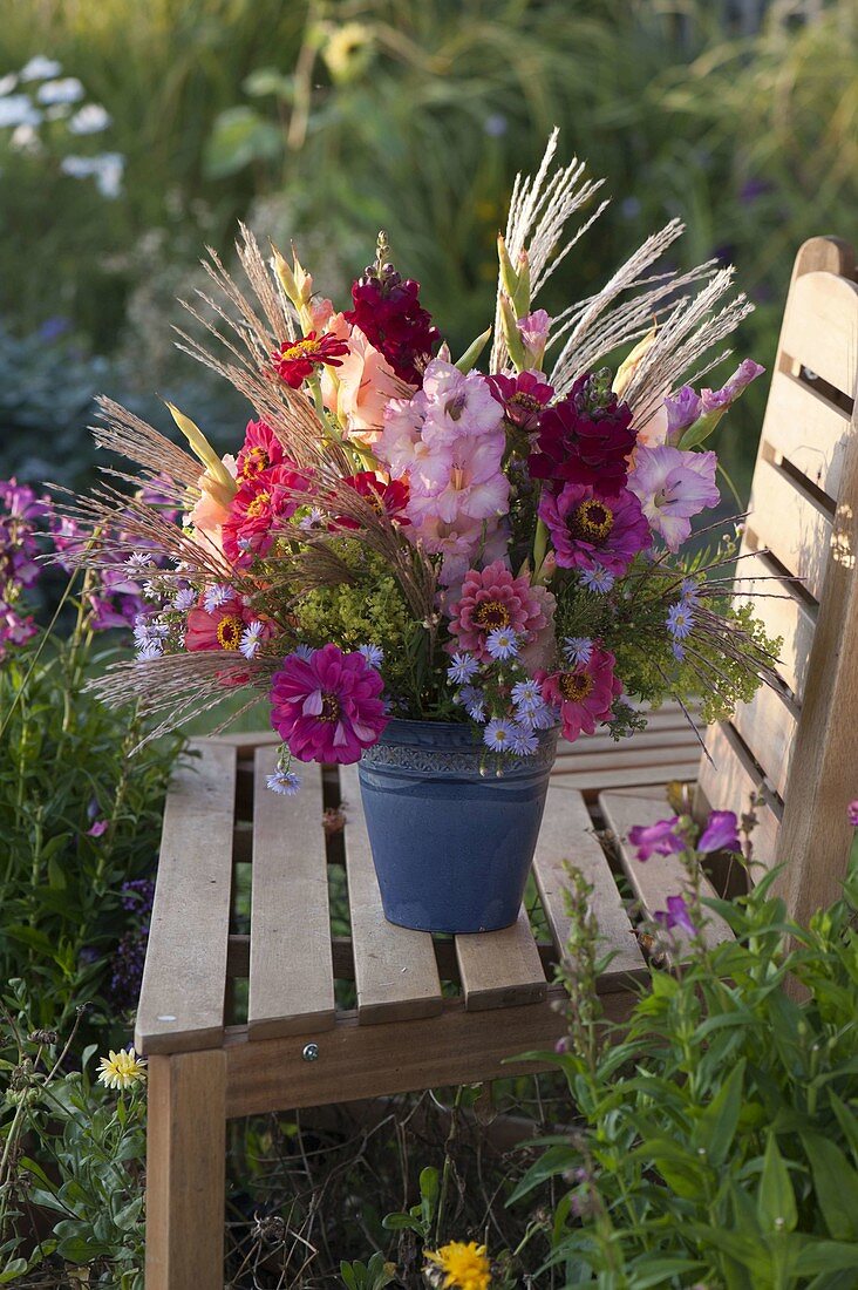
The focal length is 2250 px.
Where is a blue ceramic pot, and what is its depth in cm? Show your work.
Position in the image: (450, 826)
Edge pixels: (435, 722), (465, 931)
Apparent size = √((465 − 435)² + (931 − 722)²) = 211 px
Actual size ≈ 16.5 cm
Depth = focal length × actual size / apparent size = 2250 × 16.5 / 211 = 175.9 cm
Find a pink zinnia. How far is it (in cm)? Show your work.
Position in the image: (328, 706)
Edge pixels: (283, 666), (372, 745)
Apparent size = √((372 − 283)² + (745 − 666)²) = 119 px
Actual size ≈ 8.6 cm
Depth = focal length × actual size / apparent size = 2250 × 8.6 / 119 = 162.6 cm
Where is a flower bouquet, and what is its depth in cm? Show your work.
Position in the image: (443, 537)
Edge pixels: (269, 782), (701, 266)
Apparent size = √((701 − 269)² + (782 − 266)²) = 673 px
Actual size ≈ 51.0 cm
Depth = focal length × actual size / apparent size = 2250 × 51.0 / 673 = 170.5 cm
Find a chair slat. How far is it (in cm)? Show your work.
Position in the image: (191, 910)
Edge pixels: (176, 1052), (209, 745)
Apparent size = √((209 − 176)² + (1052 − 745)²) = 309 px
Actual size ≈ 25.5 cm
Depth = focal length × actual size / apparent size = 2250 × 25.5 / 309 = 185.7 cm
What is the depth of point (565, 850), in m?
2.04
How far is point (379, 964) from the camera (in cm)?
177.0
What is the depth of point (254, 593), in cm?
169.0
